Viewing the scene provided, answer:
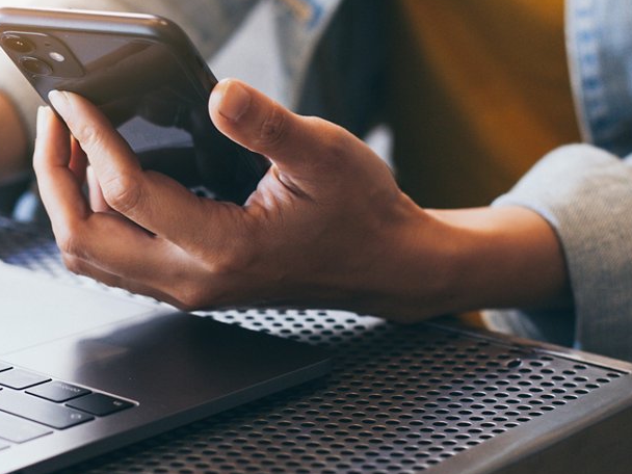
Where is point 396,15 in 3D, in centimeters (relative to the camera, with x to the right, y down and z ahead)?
(7, -20, 108)

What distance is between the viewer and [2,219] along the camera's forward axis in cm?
77

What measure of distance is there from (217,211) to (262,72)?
940 mm

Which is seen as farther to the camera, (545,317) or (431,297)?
(545,317)

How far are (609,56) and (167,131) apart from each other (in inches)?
20.1

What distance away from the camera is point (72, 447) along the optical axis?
16.3 inches

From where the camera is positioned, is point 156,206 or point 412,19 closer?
point 156,206

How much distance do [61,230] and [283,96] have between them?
1.96 feet

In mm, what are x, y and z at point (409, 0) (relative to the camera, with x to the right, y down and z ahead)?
(81, -208, 1062)

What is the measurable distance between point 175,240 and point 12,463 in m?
0.15

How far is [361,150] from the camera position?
53cm

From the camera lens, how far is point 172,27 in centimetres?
45

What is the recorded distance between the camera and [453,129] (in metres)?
1.09

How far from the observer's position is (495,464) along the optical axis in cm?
43

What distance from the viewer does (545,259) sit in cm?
66

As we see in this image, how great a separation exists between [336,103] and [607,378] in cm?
63

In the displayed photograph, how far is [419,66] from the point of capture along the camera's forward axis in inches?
42.8

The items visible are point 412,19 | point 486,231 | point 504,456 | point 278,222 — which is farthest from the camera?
point 412,19

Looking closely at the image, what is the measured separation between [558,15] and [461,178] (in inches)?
7.0

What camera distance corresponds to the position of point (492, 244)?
633mm

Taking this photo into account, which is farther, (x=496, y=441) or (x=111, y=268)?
(x=111, y=268)

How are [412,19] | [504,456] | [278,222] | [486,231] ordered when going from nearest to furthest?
1. [504,456]
2. [278,222]
3. [486,231]
4. [412,19]

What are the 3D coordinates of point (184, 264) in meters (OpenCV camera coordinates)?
(-0.06, 0.01, 0.54)
